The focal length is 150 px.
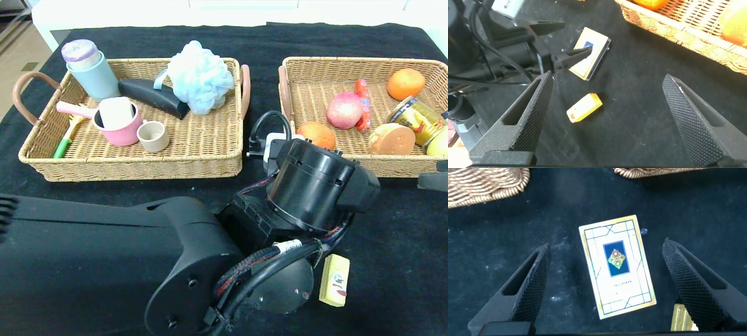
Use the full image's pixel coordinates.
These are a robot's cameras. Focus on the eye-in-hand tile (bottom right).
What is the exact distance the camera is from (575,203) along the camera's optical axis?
165mm

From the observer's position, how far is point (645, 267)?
0.530ft

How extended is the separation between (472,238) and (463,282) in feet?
0.148

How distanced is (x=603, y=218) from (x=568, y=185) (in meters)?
0.052

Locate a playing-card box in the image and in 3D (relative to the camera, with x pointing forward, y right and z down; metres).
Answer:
[617,265], at (0.157, 0.024, 0.015)

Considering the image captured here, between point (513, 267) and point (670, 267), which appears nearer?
point (670, 267)

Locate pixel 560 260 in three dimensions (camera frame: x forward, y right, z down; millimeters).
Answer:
(160, -36, 9)

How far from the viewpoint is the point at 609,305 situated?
0.153m

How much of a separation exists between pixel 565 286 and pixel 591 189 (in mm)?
110

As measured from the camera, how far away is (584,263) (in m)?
0.164

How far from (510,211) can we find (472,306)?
0.343 ft

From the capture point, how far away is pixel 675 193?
17.8 centimetres

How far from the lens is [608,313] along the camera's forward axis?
151 mm

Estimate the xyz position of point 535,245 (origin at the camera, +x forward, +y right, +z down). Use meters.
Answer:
(0.157, -0.062, -0.006)

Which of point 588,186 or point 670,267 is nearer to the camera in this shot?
point 670,267

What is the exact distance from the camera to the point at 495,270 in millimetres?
152

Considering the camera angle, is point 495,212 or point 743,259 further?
point 743,259

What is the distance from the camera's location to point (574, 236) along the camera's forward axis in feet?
0.536
